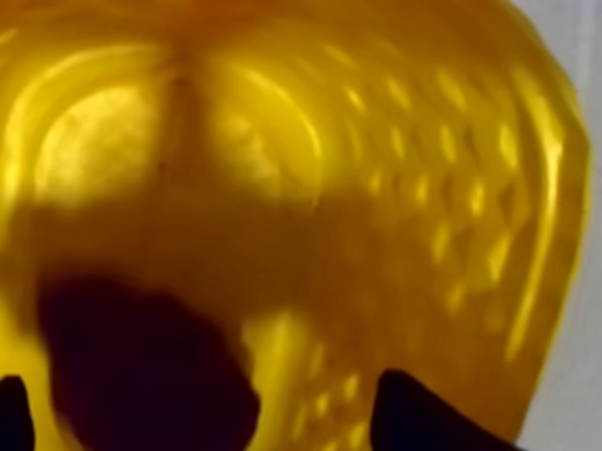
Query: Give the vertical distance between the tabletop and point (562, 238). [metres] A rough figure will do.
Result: 0.09 m
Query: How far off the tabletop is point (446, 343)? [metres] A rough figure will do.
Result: 0.06 m
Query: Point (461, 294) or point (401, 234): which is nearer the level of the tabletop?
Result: point (401, 234)
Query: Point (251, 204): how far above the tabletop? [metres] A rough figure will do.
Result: 0.00 m
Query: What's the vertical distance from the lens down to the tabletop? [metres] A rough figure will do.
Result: 0.19 m
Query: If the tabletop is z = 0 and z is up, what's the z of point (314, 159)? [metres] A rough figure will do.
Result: 0.00 m
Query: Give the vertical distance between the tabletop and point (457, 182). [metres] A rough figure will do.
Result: 0.06 m
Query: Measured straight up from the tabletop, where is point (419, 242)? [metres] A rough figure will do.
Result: 0.04 m
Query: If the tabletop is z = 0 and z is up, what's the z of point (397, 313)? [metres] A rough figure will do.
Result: 0.04 m
